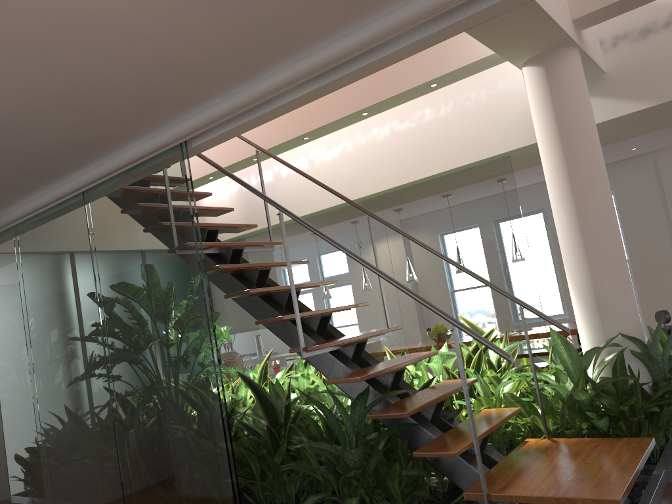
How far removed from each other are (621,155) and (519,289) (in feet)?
10.8

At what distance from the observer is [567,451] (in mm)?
2604

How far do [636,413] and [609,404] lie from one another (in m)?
0.13

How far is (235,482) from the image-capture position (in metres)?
2.79

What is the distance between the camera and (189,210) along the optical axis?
289 cm

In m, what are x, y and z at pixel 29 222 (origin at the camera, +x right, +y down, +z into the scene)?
(-2.02, -0.20, 3.85)

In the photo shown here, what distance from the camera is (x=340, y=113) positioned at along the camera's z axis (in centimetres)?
425

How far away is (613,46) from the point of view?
12.6ft

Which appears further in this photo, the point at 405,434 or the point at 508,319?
the point at 508,319

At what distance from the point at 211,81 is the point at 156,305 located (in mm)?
1263

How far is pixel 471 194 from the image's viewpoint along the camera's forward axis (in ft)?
15.2

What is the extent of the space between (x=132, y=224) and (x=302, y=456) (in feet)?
5.02

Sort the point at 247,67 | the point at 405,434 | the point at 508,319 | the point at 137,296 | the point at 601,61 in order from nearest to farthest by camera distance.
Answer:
the point at 247,67 < the point at 405,434 < the point at 137,296 < the point at 601,61 < the point at 508,319

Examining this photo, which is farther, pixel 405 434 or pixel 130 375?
pixel 130 375

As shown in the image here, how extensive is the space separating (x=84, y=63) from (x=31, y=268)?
7.35ft

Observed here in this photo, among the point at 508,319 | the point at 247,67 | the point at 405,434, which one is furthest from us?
the point at 508,319

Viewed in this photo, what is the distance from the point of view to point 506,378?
3.44 meters

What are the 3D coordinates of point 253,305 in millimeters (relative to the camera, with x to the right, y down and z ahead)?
(-472, 307, 3338)

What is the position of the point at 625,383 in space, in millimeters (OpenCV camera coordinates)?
(1469, 667, 2951)

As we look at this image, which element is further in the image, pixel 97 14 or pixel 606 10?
pixel 606 10

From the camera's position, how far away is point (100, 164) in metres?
3.19

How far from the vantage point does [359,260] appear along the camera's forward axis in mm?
2559

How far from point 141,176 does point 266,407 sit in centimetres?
146
